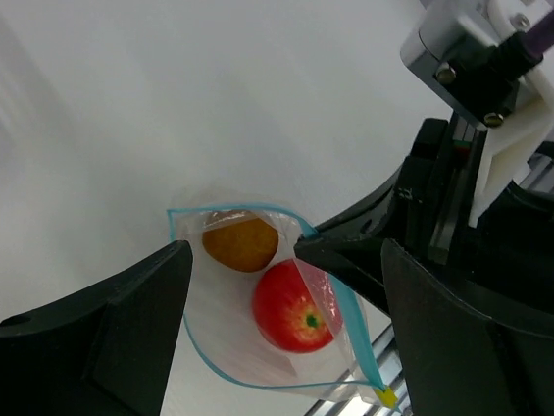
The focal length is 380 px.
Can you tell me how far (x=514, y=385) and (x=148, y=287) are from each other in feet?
0.283

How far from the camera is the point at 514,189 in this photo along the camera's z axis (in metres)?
0.161

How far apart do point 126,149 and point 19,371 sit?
0.319m

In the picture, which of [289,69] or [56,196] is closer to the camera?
[56,196]

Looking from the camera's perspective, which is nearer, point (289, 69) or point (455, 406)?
point (455, 406)

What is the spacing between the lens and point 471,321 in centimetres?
7.6

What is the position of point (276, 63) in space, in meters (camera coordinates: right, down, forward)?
(-0.001, -0.163, 0.429)

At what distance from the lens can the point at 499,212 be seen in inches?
6.17

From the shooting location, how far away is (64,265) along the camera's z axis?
12.29 inches

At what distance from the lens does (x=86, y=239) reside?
322mm

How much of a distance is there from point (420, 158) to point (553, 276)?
0.219ft

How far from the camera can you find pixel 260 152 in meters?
0.398

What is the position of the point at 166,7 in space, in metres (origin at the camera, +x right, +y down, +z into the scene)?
(-0.115, -0.209, 0.393)

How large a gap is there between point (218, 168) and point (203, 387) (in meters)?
0.199

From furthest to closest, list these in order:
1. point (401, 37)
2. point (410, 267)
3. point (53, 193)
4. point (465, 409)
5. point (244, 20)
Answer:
point (401, 37)
point (244, 20)
point (53, 193)
point (410, 267)
point (465, 409)

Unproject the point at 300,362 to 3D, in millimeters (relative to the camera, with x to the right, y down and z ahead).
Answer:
(23, 149, 372)

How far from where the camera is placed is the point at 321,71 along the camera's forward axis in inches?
17.72

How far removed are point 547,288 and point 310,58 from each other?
0.375m

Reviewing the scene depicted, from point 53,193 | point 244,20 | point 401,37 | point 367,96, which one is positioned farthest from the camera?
point 401,37

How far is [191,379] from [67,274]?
5.36 inches

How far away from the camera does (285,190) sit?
1.312 ft

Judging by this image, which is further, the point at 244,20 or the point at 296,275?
the point at 244,20

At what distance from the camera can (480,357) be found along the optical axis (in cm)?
7.2
